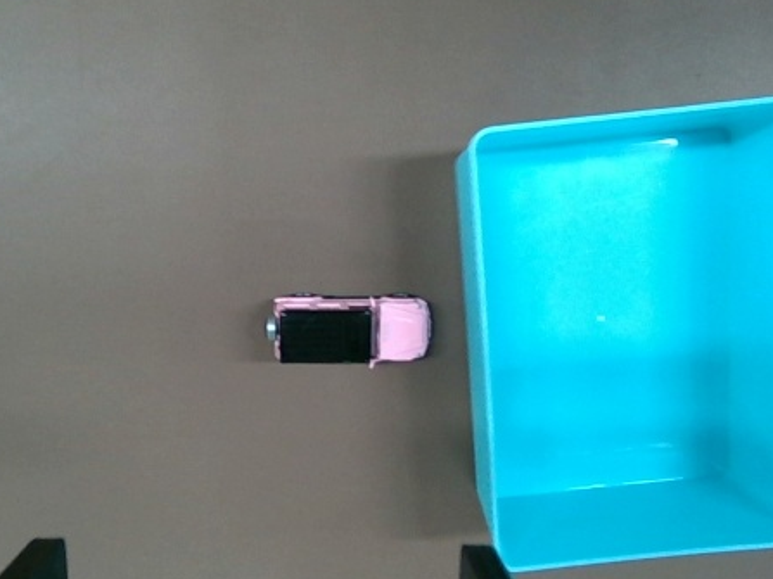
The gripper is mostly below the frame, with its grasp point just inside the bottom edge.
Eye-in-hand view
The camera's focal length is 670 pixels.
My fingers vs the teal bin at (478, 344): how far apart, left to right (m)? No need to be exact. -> 0.14 metres to the right
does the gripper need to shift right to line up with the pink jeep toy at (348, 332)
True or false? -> true
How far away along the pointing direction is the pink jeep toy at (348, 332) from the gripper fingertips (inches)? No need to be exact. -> 14 inches
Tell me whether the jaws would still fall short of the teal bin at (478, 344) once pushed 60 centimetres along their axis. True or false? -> false
